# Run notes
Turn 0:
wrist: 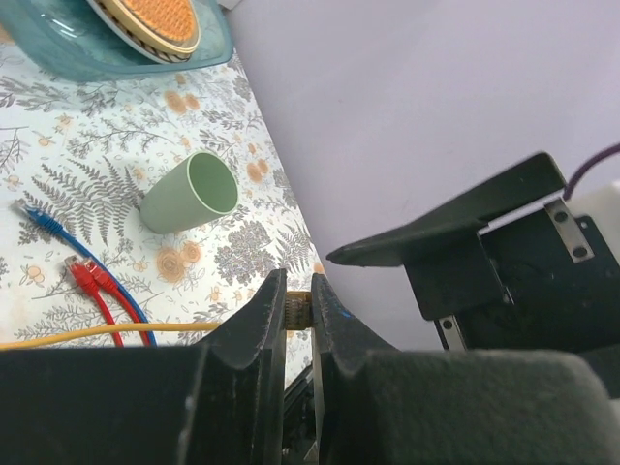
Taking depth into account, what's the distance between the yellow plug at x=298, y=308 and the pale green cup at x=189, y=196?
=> I'd say 11.9 inches.
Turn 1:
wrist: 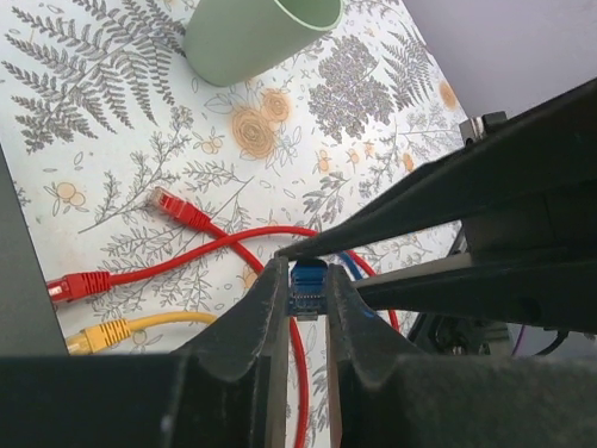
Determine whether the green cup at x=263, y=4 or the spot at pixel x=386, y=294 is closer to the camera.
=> The nearer one is the spot at pixel x=386, y=294.
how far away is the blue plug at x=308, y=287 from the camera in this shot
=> I'd estimate 6.2 inches.
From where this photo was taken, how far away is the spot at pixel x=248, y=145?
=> Roughly 14.5 inches.
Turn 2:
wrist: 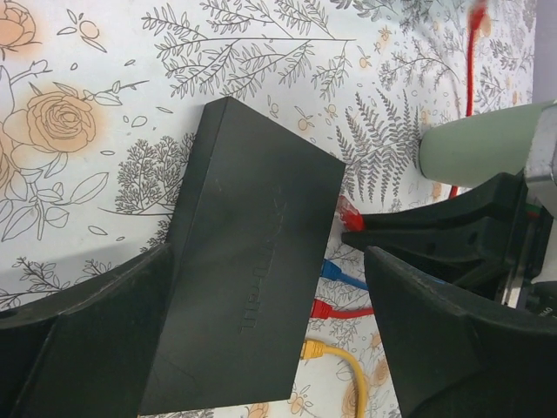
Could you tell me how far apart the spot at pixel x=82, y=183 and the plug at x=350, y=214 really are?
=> Best guess: 6.9 inches.
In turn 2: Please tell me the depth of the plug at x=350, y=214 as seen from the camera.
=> It's roughly 10.0 inches from the lens.
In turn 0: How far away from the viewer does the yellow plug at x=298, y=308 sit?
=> I'd estimate 5.1 inches.
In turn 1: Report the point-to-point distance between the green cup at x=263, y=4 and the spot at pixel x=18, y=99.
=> Straight line: 5.9 inches.
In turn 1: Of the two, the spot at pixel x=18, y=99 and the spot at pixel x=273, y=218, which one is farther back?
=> That would be the spot at pixel x=273, y=218.
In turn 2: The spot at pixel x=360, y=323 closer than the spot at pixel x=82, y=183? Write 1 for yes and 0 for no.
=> 0
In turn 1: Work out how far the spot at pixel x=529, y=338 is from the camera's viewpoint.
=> Depth: 22.9 inches.
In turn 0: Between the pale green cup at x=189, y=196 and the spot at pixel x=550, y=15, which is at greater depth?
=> That would be the spot at pixel x=550, y=15.
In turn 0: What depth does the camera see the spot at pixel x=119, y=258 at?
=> Somewhere near 16.4 inches.
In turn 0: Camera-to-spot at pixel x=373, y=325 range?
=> Around 32.9 inches.
